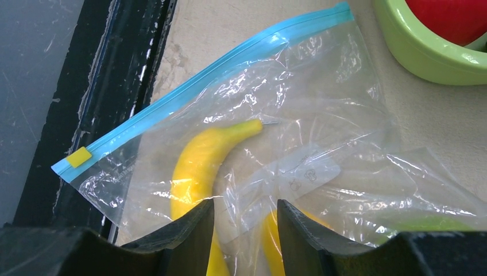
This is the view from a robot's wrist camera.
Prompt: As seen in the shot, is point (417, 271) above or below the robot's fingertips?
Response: below

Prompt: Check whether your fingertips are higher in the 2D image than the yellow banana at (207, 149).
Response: no

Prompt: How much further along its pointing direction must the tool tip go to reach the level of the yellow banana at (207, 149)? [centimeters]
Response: 6.9

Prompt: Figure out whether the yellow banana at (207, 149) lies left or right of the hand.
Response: left

